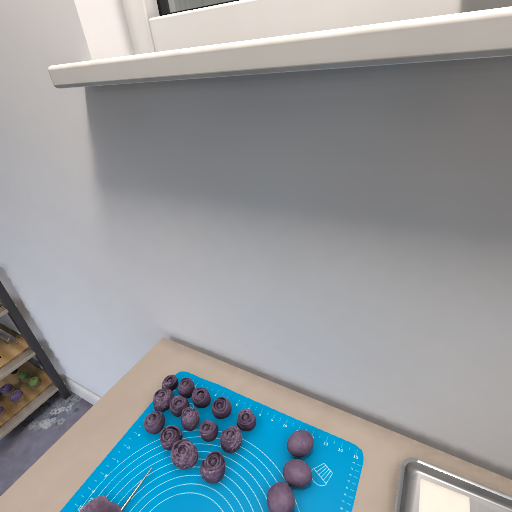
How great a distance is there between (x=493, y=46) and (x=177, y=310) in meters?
0.684

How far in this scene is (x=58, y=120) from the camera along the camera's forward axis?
2.039 feet

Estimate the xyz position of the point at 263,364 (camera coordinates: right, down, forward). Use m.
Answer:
(0.016, 0.229, 0.694)

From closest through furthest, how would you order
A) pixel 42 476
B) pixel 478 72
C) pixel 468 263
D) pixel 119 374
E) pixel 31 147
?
pixel 478 72 → pixel 468 263 → pixel 42 476 → pixel 31 147 → pixel 119 374

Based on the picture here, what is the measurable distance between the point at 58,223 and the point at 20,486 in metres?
0.552

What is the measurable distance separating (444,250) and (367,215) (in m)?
0.097

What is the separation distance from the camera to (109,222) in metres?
0.711

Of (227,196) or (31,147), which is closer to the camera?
(227,196)

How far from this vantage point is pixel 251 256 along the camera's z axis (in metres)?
0.551

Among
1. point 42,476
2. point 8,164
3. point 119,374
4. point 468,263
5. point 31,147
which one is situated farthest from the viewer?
point 119,374

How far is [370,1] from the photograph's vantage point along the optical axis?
1.229 ft

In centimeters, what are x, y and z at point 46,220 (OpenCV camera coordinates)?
(-54.1, -9.2, 85.0)

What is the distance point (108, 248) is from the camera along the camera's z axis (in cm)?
76.8

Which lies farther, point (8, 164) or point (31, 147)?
point (8, 164)

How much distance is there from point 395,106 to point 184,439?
0.593m

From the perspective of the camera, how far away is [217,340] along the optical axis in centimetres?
73.6

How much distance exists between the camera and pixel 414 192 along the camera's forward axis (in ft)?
1.225

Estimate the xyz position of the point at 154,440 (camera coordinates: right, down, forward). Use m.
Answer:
(-0.184, 0.334, 0.597)

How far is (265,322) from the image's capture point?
0.621 metres

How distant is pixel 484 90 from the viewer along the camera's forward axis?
30.0 cm

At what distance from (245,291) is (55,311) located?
899mm

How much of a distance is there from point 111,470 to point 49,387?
1.197m

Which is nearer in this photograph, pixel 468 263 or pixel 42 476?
pixel 468 263
